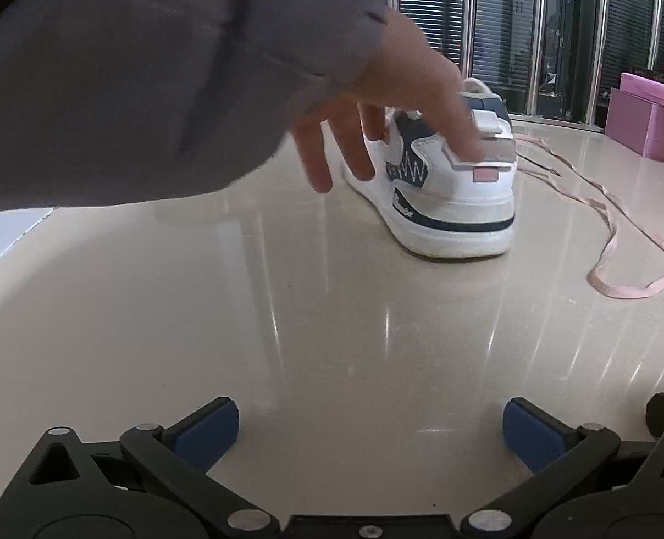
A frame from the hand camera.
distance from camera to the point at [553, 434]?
The distance between the lens and the point at [553, 434] is 9.0 centimeters.
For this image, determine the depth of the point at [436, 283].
Relative to the camera, the point at [436, 283] sits at a depth of 22.8 centimeters.
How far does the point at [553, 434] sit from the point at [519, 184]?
The vector from the point at [519, 184] to the point at [553, 434] has a length of 32.8 centimeters.
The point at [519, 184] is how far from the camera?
Measured from the camera, the point at [519, 184] is 36.5 centimeters away.
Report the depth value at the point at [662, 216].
In this image, the depth of the point at [662, 216] is roughly 31.3 centimeters.
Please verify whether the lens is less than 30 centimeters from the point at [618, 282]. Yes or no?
Yes
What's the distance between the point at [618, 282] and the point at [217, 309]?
Measured point to point, the point at [618, 282] and the point at [217, 309] are 25.3 centimeters apart.
